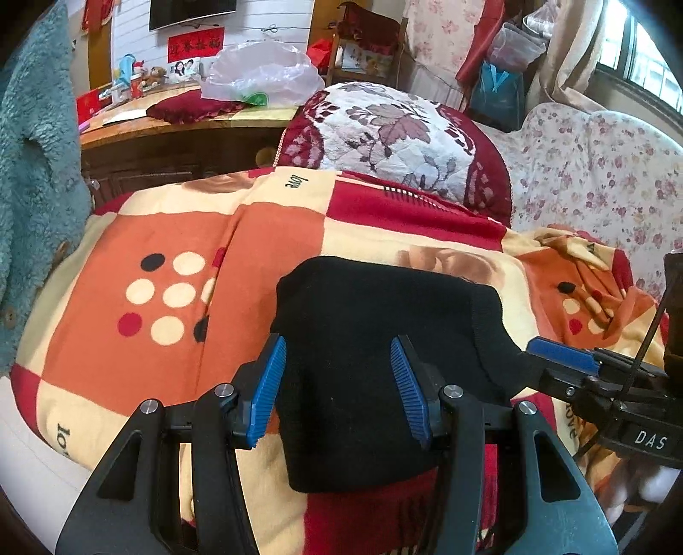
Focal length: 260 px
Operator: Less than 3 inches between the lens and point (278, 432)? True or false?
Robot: false
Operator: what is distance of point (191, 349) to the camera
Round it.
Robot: 8 inches
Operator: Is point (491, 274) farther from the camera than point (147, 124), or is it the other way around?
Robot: point (147, 124)
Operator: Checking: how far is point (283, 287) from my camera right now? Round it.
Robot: 8 inches
